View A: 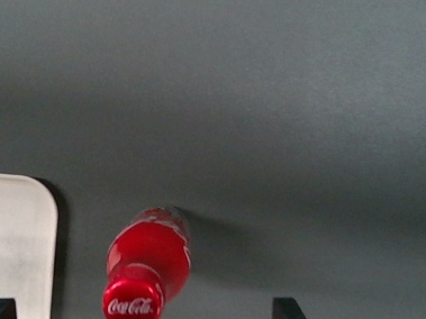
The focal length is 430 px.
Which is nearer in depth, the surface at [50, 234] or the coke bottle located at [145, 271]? The coke bottle located at [145, 271].
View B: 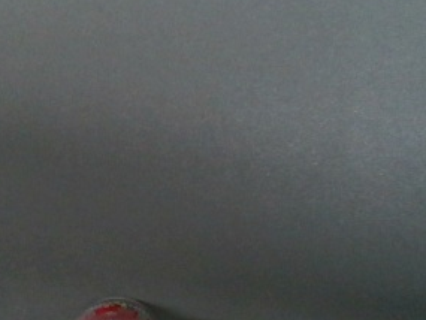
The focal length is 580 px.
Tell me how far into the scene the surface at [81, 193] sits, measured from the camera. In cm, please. 30.9 cm.
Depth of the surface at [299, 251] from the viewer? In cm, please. 32.0 cm.
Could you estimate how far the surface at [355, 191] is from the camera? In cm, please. 32.8 cm.
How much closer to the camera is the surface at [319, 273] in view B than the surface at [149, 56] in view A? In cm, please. 4.9 cm.
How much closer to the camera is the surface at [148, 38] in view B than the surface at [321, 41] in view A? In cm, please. 5.8 cm.
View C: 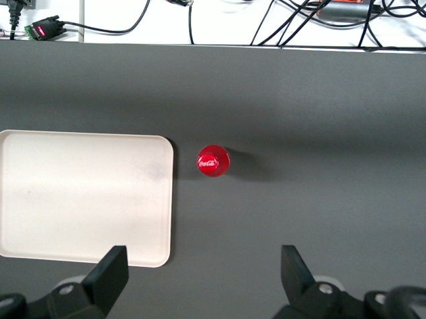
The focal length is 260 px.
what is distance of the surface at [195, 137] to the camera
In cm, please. 52.2 cm.
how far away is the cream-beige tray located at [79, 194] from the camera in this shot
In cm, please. 54.1 cm.
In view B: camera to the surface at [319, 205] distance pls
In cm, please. 32.4 cm.
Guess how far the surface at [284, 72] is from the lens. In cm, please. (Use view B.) 33.0 cm.
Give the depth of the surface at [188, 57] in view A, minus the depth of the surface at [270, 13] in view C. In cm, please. -13.8 cm.
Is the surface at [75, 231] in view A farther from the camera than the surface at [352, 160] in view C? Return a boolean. False
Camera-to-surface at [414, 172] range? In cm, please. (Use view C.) 49.6 cm.
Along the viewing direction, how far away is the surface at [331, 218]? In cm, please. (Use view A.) 38.2 cm.
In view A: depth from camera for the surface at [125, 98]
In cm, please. 36.8 cm.
